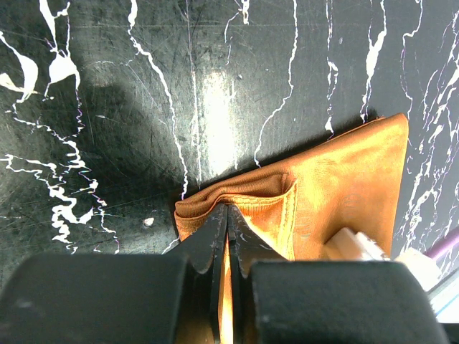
Where in the image can you see a napkin? -> [337, 186]
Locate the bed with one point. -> Can't see any bed.
